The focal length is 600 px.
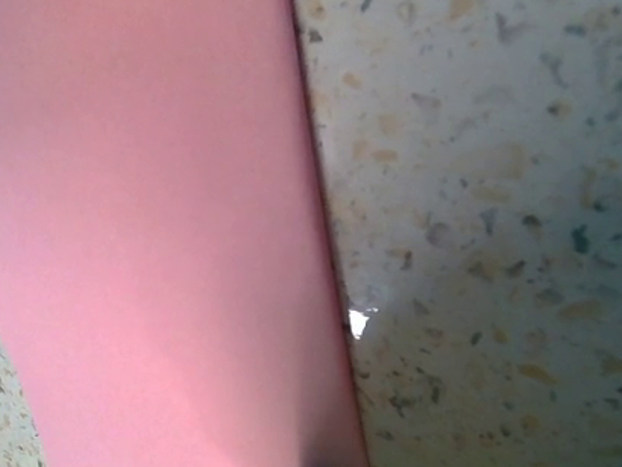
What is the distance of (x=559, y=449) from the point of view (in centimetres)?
6.4

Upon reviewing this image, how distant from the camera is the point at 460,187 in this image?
62 mm

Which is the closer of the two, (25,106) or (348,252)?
(348,252)

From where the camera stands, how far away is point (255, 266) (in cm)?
8.1

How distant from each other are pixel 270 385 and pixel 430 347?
0.028 m

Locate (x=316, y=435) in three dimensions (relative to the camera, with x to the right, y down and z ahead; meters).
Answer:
(0.001, 0.030, 0.084)

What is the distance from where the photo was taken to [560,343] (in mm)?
61

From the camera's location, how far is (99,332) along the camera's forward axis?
0.109 m

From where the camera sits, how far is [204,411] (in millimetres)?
98

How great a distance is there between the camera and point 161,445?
0.109m

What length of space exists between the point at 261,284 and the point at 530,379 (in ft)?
0.119

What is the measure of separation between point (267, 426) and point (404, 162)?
4.8 cm

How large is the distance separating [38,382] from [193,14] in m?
0.095

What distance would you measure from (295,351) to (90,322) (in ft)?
0.158

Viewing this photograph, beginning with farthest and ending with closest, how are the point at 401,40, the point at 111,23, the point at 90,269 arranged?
1. the point at 90,269
2. the point at 111,23
3. the point at 401,40

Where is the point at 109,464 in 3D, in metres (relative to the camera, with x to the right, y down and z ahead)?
(-0.043, 0.050, 0.124)

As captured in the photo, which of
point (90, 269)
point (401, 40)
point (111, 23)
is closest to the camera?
point (401, 40)

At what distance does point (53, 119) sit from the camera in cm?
9.7

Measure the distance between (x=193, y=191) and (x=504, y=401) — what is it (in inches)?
1.92

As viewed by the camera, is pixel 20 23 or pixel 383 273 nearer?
pixel 383 273

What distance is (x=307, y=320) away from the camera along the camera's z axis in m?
0.078

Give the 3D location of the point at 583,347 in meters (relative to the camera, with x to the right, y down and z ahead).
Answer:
(0.028, 0.012, 0.060)

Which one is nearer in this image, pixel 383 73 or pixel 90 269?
pixel 383 73
